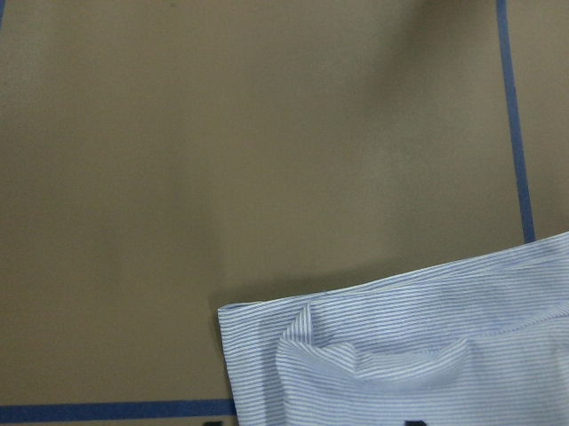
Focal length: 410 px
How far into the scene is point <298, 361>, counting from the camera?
253 millimetres

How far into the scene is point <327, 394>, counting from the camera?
254 millimetres

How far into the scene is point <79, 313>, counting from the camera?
254 millimetres

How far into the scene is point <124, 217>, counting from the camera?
269 millimetres

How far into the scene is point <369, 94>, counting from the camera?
319 millimetres

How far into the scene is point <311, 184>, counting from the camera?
296 millimetres

